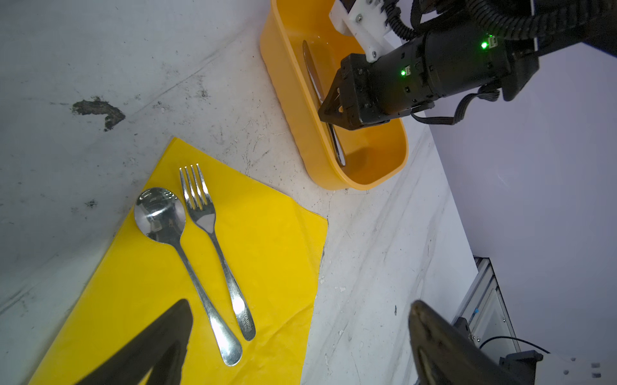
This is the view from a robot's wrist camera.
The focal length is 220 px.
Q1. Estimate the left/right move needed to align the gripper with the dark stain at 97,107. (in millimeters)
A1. 170 millimeters left

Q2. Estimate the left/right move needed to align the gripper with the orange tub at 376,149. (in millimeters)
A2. 122 millimeters right

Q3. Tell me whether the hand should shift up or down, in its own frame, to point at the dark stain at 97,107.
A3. up

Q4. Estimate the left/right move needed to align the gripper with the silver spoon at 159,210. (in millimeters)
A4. 115 millimeters left

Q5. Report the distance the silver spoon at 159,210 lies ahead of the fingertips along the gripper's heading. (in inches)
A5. 3.6 inches

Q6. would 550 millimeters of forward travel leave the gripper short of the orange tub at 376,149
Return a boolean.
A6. false

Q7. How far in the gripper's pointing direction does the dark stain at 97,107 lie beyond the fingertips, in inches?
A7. 5.2 inches

